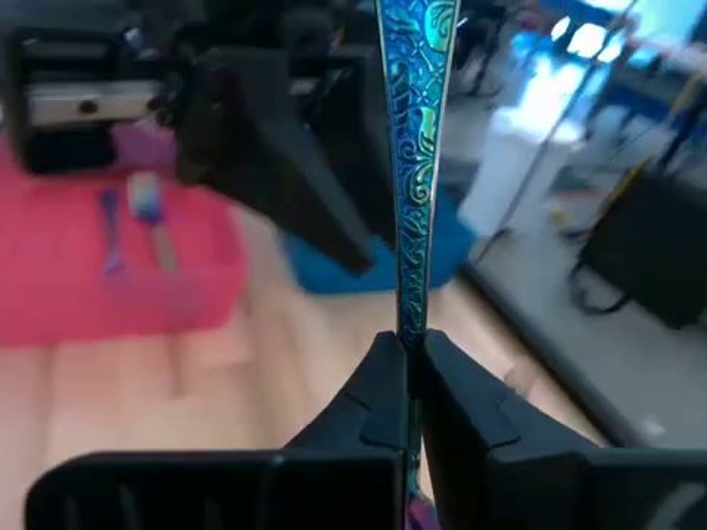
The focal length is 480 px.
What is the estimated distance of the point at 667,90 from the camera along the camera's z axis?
366.2 centimetres

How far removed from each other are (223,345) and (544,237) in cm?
255.8

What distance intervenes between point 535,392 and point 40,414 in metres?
0.373

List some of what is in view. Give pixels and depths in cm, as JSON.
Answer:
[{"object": "blue-teal patterned fork", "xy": [411, 134], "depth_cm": 8.5}]

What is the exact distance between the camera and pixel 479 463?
6.2cm

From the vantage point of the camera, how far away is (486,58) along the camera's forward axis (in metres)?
4.421

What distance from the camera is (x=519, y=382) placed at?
1.379ft

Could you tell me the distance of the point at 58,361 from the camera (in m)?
0.331

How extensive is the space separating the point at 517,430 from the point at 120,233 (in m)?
0.470

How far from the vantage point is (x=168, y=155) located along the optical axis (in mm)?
538

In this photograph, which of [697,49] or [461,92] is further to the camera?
[461,92]

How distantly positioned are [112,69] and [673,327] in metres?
2.543

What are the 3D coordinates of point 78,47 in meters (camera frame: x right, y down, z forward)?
(-0.079, -0.063, 0.140)

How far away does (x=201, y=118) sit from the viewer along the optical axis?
0.514 feet

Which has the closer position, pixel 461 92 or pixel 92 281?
pixel 92 281

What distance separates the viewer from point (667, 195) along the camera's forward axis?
2032 mm

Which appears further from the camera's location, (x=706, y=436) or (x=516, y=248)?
(x=516, y=248)

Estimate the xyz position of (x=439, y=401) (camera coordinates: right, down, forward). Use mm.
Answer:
(15, 23, 81)
